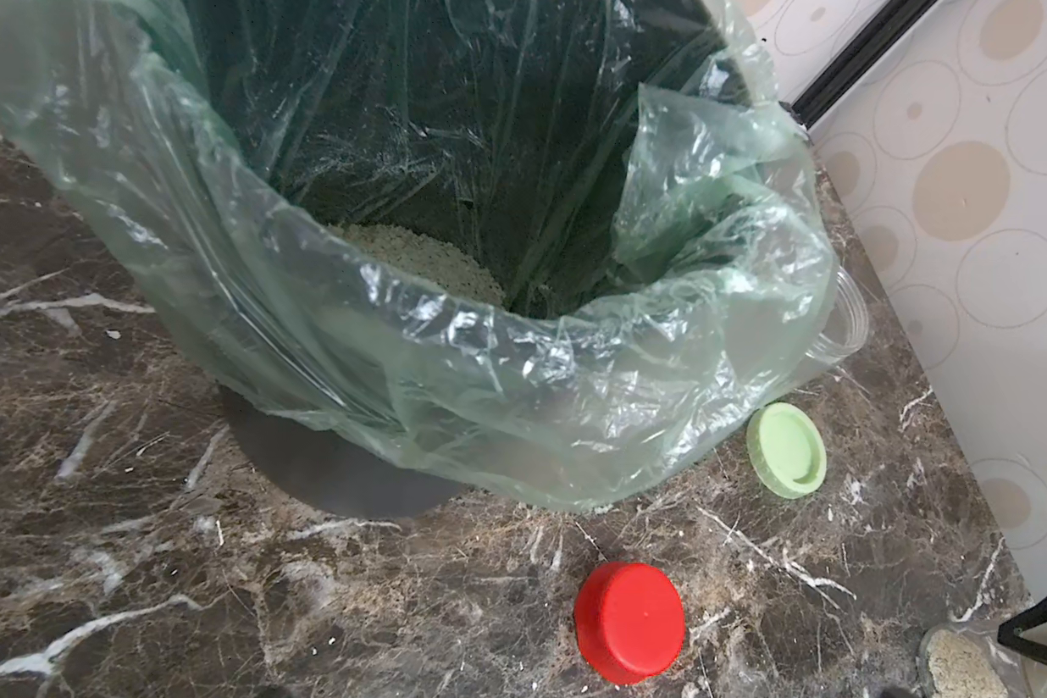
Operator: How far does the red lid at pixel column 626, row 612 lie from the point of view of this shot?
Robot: 36.0 cm
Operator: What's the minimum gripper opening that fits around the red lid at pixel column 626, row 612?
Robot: 7.2 cm
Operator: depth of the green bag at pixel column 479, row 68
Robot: 27.8 cm
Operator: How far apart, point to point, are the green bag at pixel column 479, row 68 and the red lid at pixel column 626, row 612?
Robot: 30.0 cm
